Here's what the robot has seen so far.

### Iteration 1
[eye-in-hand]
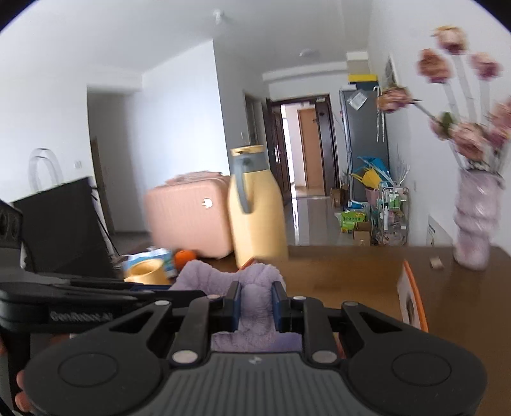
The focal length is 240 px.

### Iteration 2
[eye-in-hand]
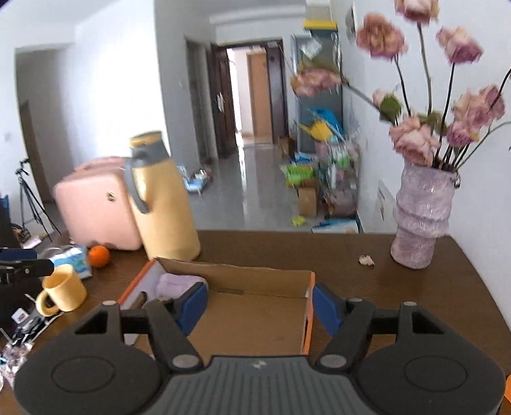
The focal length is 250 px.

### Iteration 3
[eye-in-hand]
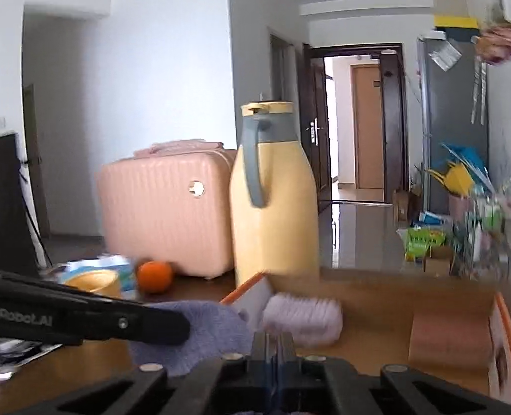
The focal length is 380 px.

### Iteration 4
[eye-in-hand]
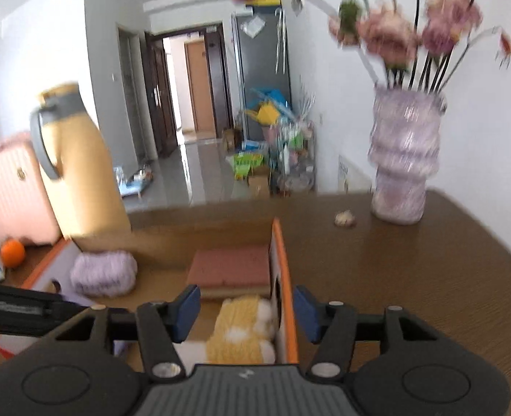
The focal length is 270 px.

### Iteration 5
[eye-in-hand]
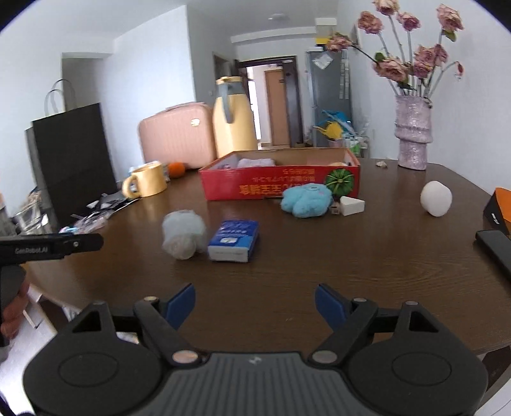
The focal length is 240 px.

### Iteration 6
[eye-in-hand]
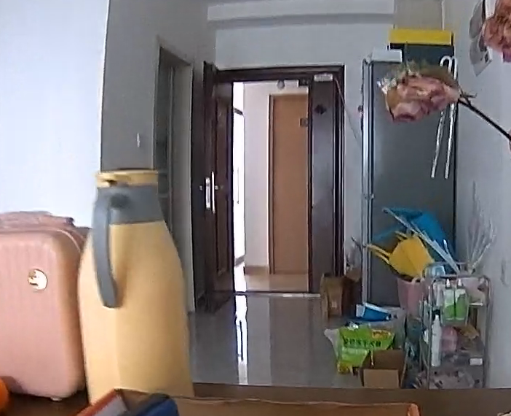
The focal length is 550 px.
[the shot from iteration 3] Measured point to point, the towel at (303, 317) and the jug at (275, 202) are 0.18 metres apart.
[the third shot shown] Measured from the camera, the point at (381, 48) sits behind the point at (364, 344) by 3.77 metres.
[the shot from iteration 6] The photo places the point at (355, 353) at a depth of 2.71 metres.
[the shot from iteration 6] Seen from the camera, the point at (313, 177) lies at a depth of 4.91 metres.
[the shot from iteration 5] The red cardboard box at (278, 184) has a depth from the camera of 0.46 metres.
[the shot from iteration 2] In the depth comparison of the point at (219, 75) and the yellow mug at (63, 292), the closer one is the yellow mug at (63, 292).
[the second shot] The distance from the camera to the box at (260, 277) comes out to 0.46 metres.
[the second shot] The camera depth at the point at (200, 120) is 3.67 metres.
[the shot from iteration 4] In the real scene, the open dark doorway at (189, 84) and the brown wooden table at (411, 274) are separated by 4.87 metres, point to point.
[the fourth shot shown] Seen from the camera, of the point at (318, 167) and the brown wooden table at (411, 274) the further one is the point at (318, 167).
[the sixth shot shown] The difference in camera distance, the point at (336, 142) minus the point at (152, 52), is 1.25 metres.
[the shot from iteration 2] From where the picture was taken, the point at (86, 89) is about 2.48 metres away.
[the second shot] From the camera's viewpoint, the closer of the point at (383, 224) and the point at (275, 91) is the point at (383, 224).
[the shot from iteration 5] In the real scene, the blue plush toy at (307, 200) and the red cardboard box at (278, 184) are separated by 0.09 metres, point to point.
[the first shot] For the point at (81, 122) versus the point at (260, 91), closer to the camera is the point at (81, 122).
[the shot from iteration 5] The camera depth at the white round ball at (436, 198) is 0.33 metres.
